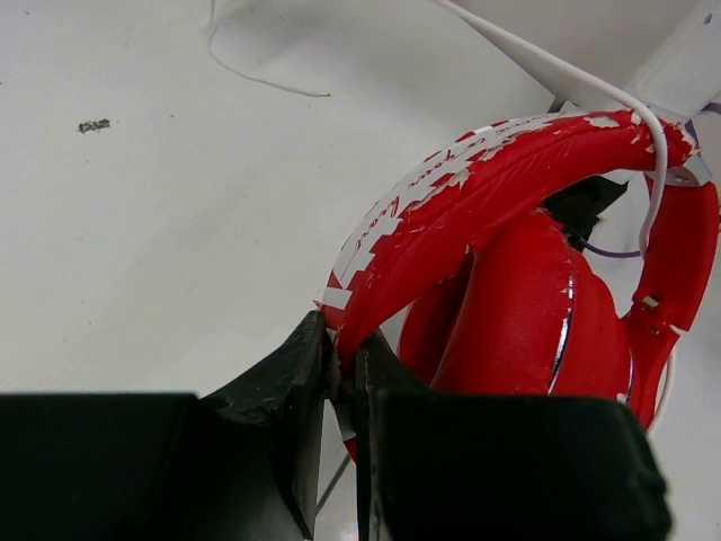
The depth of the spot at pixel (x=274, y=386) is 81 mm.
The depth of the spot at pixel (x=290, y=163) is 493 mm.
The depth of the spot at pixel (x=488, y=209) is 110 mm.
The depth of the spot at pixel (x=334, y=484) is 384 mm.
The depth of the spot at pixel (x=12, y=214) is 374 mm.
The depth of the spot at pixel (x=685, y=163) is 128 mm.
